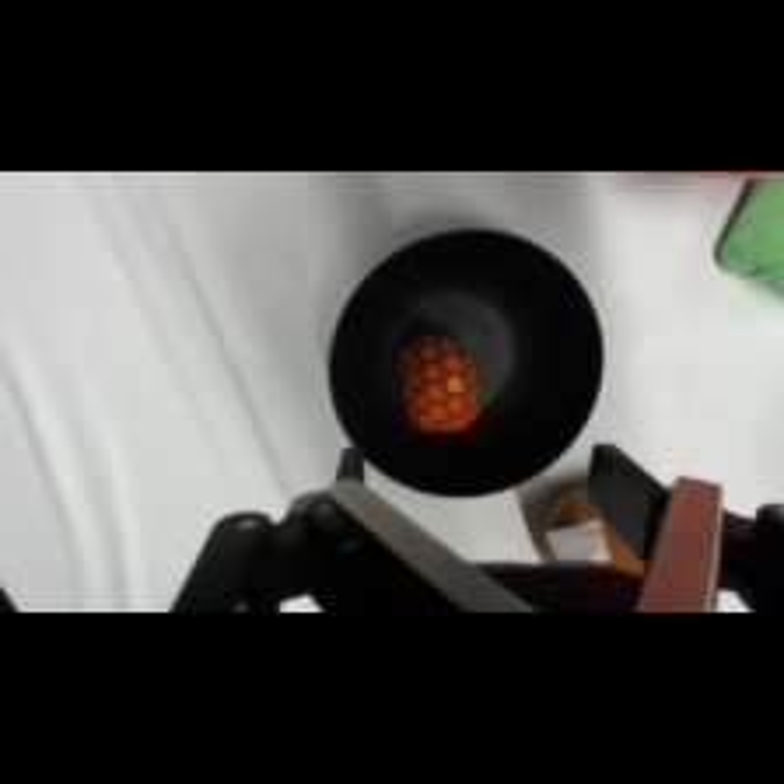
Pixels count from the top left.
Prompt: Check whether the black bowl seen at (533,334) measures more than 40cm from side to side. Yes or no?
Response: no

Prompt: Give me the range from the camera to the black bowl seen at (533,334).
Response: I'd estimate 31.2cm.

